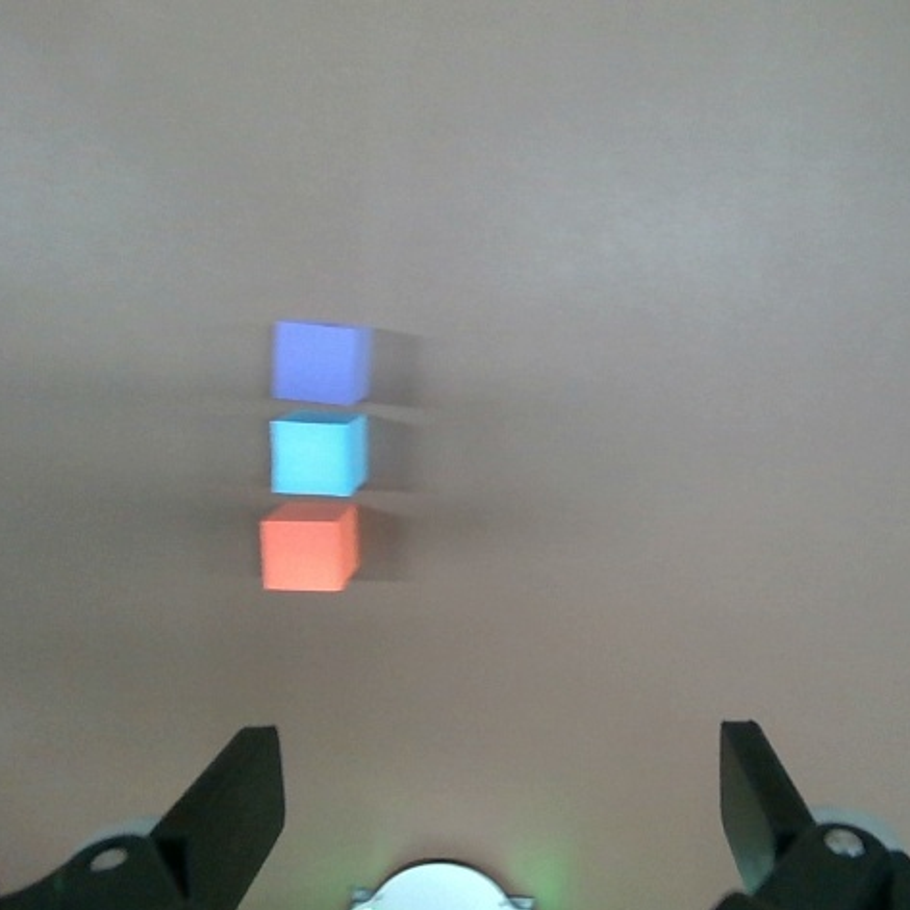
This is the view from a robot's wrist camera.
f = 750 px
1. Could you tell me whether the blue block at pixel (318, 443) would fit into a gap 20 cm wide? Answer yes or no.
yes
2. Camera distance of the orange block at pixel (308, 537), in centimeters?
60.5 cm from the camera.
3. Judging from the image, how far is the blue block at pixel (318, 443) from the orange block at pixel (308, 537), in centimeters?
I'd say 8.1 cm.
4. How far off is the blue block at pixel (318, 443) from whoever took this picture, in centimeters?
Depth: 58.1 cm.
